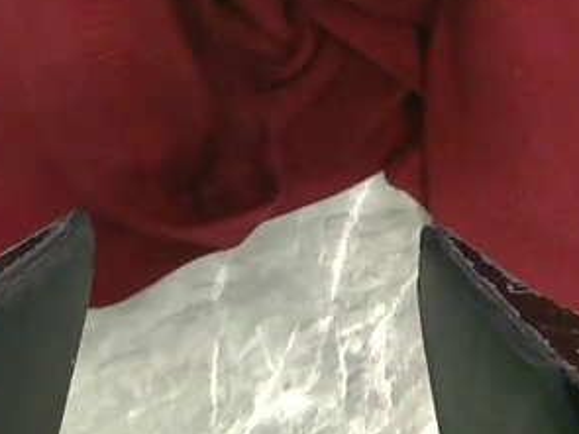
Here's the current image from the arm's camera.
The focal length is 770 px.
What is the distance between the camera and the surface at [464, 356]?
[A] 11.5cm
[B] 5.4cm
A
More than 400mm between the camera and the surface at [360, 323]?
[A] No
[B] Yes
A
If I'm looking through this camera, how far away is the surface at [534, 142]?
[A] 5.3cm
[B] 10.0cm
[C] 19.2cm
C
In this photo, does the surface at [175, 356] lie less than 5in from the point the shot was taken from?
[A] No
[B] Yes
A
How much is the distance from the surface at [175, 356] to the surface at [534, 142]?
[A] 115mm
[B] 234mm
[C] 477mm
A
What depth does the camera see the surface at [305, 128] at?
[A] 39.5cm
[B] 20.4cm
B
